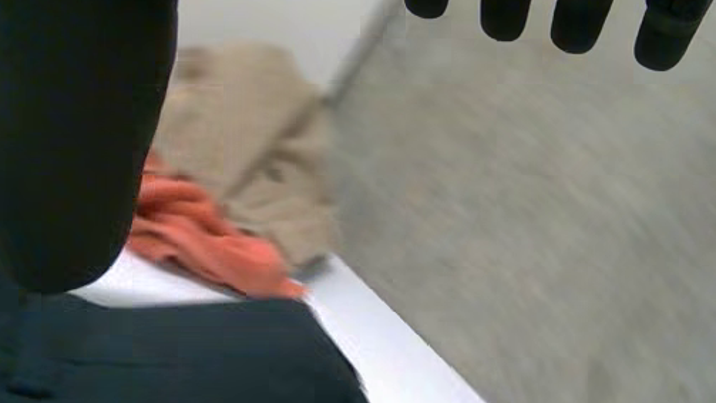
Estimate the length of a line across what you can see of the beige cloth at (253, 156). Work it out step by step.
Physical size ≈ 19.3 cm
Edge pixels: (163, 159), (324, 154)
Apparent size = sqrt((324 - 163)^2 + (159 - 154)^2) = 161 px
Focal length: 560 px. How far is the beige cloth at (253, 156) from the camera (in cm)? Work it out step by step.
Distance = focal length * physical size / apparent size = 560 * 19.3 / 161 = 67.1 cm
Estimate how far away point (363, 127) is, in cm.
88.7
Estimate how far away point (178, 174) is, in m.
0.60
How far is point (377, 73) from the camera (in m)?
0.89
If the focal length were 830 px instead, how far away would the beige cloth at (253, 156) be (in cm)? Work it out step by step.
Distance = focal length * physical size / apparent size = 830 * 19.3 / 161 = 99.5 cm
